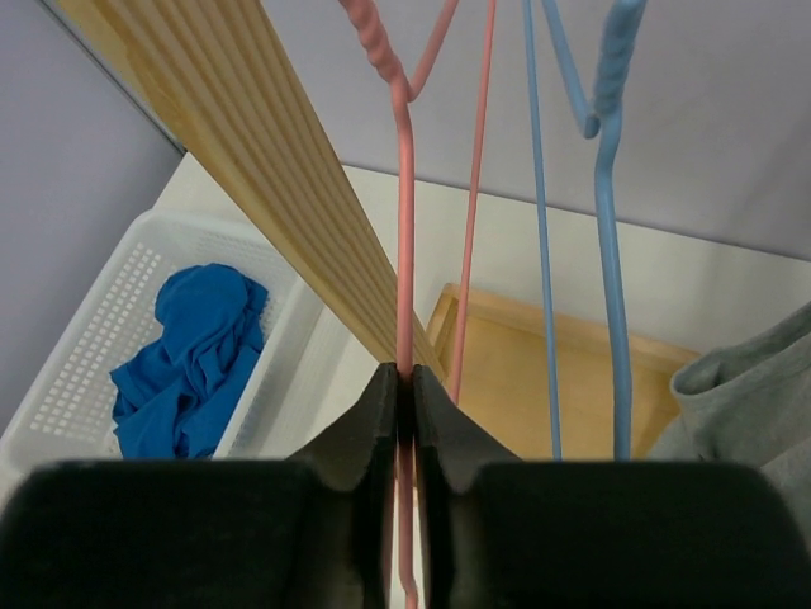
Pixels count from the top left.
Measured sideways from the fingers, the position of the grey garment at pixel x=744, y=393 is 23.8 cm right.
The camera depth at the grey garment at pixel x=744, y=393 is 34.8 cm.
